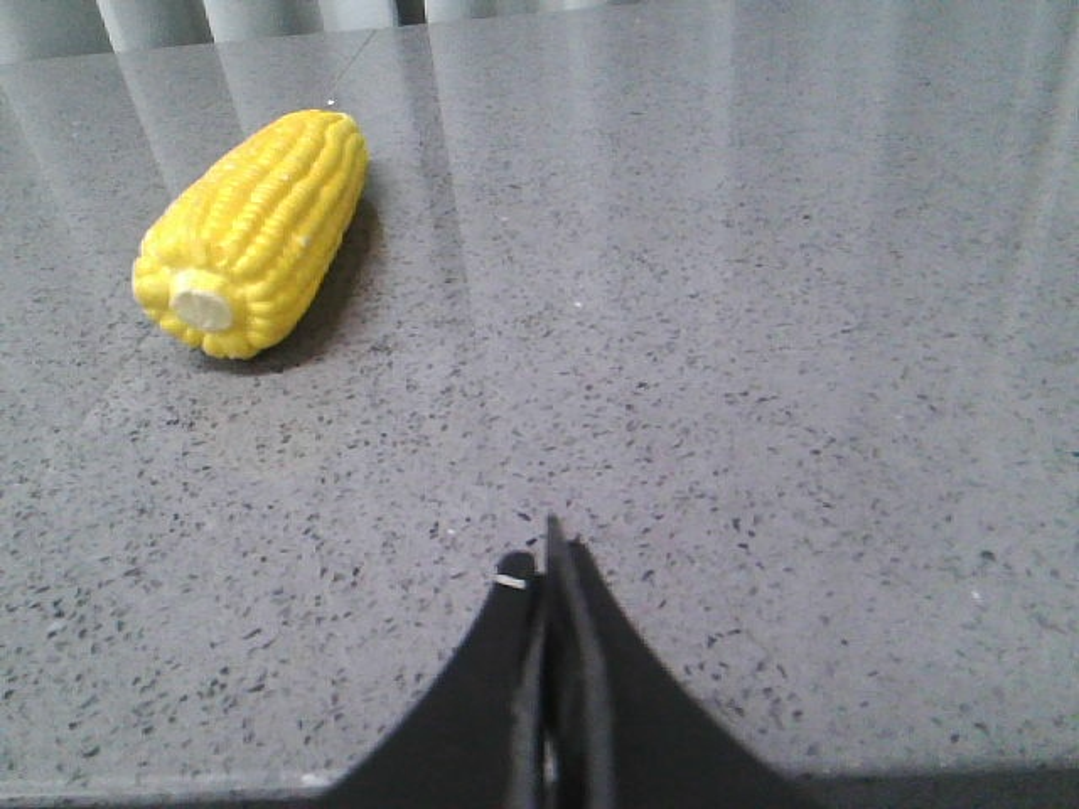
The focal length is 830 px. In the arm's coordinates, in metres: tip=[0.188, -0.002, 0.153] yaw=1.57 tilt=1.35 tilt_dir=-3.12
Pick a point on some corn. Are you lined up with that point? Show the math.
Corn: pixel (230, 268)
Going straight down, the gripper lands at: (587, 795)
Error right in the image ≈ -0.091 m
Error up in the image ≈ 0.140 m
Image right, in the arm's axes = (cos(yaw), sin(yaw)) = (cos(1.57), sin(1.57)) = (0.001, 1.000)
Image up, in the arm's axes = (-sin(yaw), cos(yaw)) = (-1.000, 0.001)
Move = error right × image right + error up × image up = -0.091 × (0.001, 1.000) + 0.140 × (-1.000, 0.001) = (-0.140, -0.091) m
New position = tip + move = (0.188, -0.002) + (-0.140, -0.091) = (0.048, -0.093) m
Distance to move = √((-0.140)² + (-0.091)²) = 0.167 m
Lined up (within 0.02 m)? 0.167 ≥ 0.02, so no
